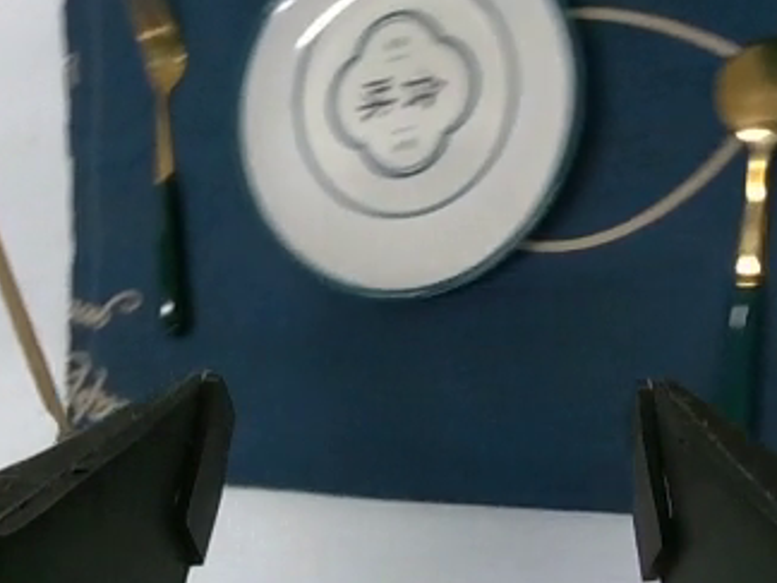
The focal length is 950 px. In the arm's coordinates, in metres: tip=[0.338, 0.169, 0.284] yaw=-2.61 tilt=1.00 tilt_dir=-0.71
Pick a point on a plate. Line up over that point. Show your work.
Plate: at (408, 89)
Going straight down, the gripper lands at: (741, 358)
Error right in the image ≈ -0.152 m
Error up in the image ≈ 0.125 m
Image right, in the arm's axes = (cos(yaw), sin(yaw)) = (cos(-2.61), sin(-2.61)) = (-0.862, -0.507)
Image up, in the arm's axes = (-sin(yaw), cos(yaw)) = (0.507, -0.862)
Move = error right × image right + error up × image up = -0.152 × (-0.862, -0.507) + 0.125 × (0.507, -0.862) = (0.194, -0.031) m
Goal = tip + move = (0.338, 0.169) + (0.194, -0.031) = (0.532, 0.138) m
Distance to move = √(0.194² + (-0.031)²) = 0.196 m
Lined up before the move (within 0.02 m)? 0.196 ≥ 0.02, so no
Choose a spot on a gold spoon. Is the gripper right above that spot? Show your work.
Gold spoon: at (771, 85)
Going straight down, the gripper lands at: (741, 358)
Error right in the image ≈ 0.013 m
Error up in the image ≈ 0.109 m
Image right, in the arm's axes = (cos(yaw), sin(yaw)) = (cos(-2.61), sin(-2.61)) = (-0.862, -0.507)
Image up, in the arm's axes = (-sin(yaw), cos(yaw)) = (0.507, -0.862)
Move = error right × image right + error up × image up = 0.013 × (-0.862, -0.507) + 0.109 × (0.507, -0.862) = (0.044, -0.101) m
Goal = tip + move = (0.338, 0.169) + (0.044, -0.101) = (0.382, 0.068) m
Distance to move = √(0.044² + (-0.101)²) = 0.110 m
Lined up (within 0.02 m)? 0.110 ≥ 0.02, so no
